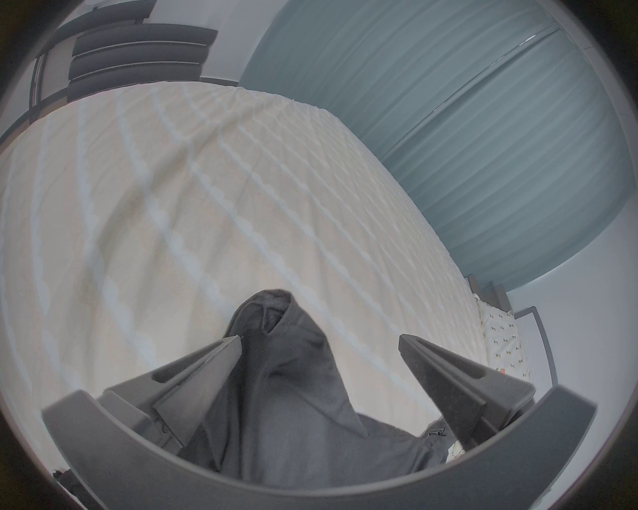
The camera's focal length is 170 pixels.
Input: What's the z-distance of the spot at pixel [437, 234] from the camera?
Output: Approximately 122.4 centimeters.
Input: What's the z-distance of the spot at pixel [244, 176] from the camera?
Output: Approximately 23.0 centimeters.
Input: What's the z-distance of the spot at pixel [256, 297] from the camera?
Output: Approximately 15.4 centimeters.
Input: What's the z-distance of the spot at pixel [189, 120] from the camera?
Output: Approximately 20.5 centimeters.
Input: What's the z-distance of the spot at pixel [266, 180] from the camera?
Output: Approximately 25.4 centimeters.
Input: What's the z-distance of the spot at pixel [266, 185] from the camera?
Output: Approximately 24.9 centimeters.
